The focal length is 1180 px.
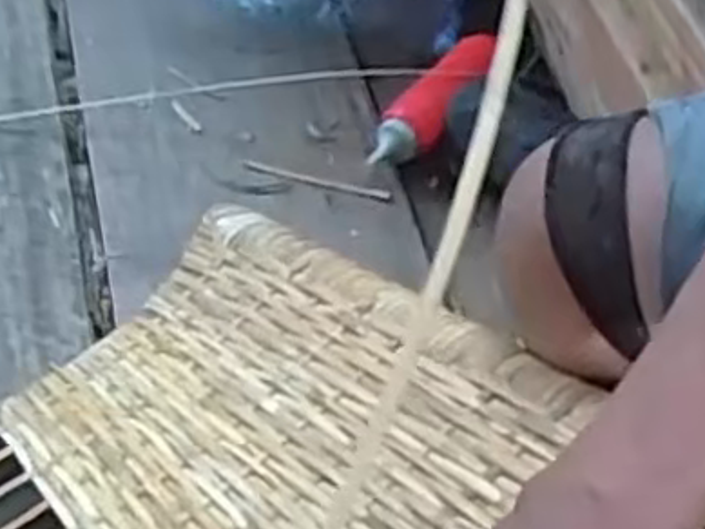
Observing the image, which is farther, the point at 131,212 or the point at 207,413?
the point at 131,212

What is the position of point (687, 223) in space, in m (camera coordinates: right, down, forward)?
(0.136, -0.016, 0.490)

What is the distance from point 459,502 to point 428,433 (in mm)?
52

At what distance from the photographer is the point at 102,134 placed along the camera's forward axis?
1.04 metres

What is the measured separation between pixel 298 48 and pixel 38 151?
0.25m

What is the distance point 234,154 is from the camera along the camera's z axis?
3.359ft

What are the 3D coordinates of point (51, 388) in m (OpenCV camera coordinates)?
(-0.201, 0.083, 0.781)

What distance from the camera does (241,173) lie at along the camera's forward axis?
1.01 m

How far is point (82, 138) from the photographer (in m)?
1.06

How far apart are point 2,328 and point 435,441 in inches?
19.22

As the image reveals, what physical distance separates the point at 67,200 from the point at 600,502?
0.71 m

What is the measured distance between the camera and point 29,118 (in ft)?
3.47

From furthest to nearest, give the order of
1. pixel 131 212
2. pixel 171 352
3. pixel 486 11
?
pixel 486 11, pixel 131 212, pixel 171 352

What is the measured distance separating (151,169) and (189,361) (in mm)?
330

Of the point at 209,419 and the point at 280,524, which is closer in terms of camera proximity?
the point at 280,524

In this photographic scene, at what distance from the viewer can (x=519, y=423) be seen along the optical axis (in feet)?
1.77

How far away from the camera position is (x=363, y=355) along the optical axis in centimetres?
63.6

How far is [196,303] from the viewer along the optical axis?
0.78 metres

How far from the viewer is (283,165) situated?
3.340ft

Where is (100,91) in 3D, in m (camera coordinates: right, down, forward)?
(-0.235, -0.161, 1.103)

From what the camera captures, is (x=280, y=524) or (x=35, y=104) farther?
(x=35, y=104)

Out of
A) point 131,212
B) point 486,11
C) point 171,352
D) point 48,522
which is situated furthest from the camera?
point 486,11

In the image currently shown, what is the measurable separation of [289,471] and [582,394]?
0.494 feet
